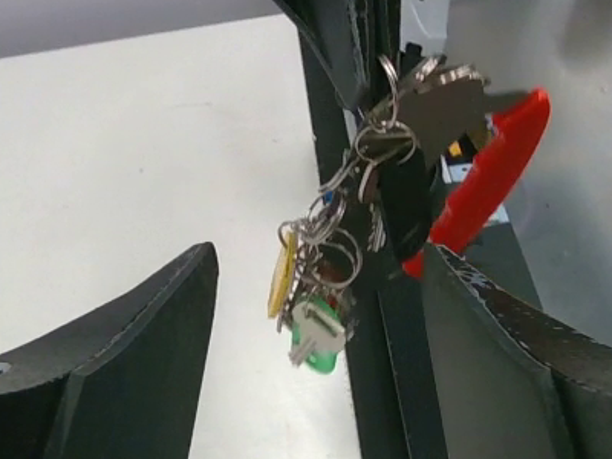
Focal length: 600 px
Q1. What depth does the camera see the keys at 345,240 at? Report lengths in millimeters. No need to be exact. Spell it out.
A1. one hundred ninety millimetres

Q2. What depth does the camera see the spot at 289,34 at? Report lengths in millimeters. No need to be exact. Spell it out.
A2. seven hundred thirteen millimetres

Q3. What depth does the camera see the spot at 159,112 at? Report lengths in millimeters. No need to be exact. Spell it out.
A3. six hundred sixty-five millimetres

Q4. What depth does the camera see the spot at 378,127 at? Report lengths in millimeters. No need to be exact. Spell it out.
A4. one hundred seventy millimetres

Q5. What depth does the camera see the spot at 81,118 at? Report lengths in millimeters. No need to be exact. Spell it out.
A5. six hundred seventy-three millimetres

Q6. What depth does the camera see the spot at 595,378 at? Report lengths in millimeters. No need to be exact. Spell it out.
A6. seventy millimetres

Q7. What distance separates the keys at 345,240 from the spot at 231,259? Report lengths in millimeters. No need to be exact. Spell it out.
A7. three hundred seventy-four millimetres

